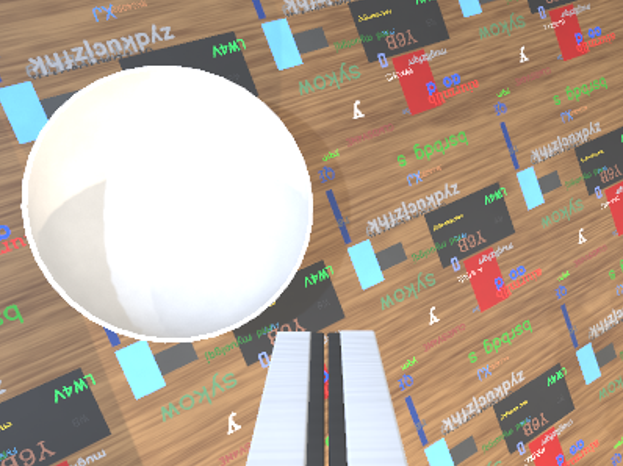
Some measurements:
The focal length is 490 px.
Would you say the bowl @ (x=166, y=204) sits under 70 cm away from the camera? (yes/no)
Yes
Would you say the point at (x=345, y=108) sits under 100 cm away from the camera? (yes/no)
Yes
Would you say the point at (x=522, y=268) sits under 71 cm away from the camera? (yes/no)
Yes
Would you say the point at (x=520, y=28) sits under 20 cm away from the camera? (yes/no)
No
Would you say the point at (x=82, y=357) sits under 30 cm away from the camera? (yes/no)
No
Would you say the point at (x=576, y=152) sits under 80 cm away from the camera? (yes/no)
Yes
